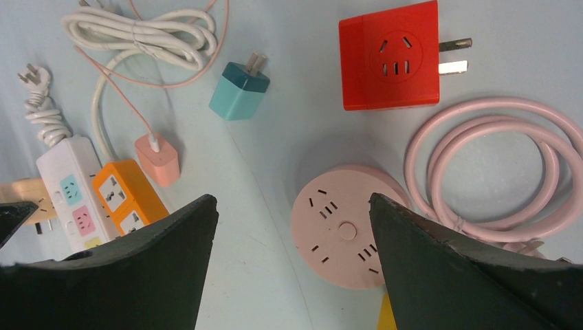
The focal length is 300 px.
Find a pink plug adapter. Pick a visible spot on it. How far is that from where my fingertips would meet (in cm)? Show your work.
Where the fingertips would meet: pixel (292, 200), depth: about 14.9 cm
Pink plug adapter: pixel (159, 163), depth: about 28.8 cm
Forward = object depth - fingertip depth = 28.8 - 14.9 = 13.9 cm
Right of the fingertips: about -13.1 cm
Down from the fingertips: about -2.0 cm
Distance = sqrt(forward^2 + right^2 + down^2) = sqrt(13.9^2 + (-13.1)^2 + (-2.0)^2) = 19.2 cm
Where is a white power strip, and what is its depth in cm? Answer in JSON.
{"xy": [69, 166], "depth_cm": 36.0}
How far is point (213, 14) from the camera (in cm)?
28.7
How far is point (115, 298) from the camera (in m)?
0.07
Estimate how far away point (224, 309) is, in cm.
33.8
